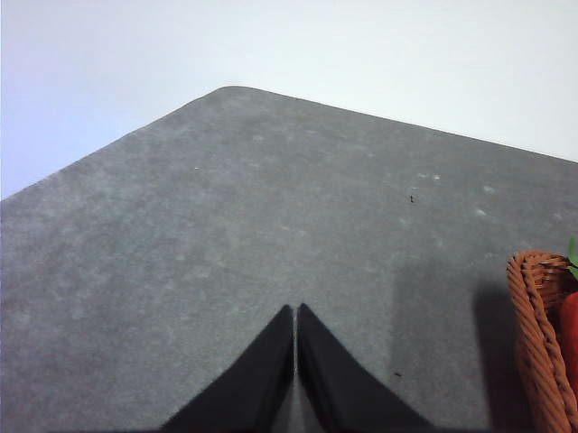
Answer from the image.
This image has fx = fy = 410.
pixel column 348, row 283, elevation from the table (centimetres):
0.0
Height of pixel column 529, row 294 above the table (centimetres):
6.6
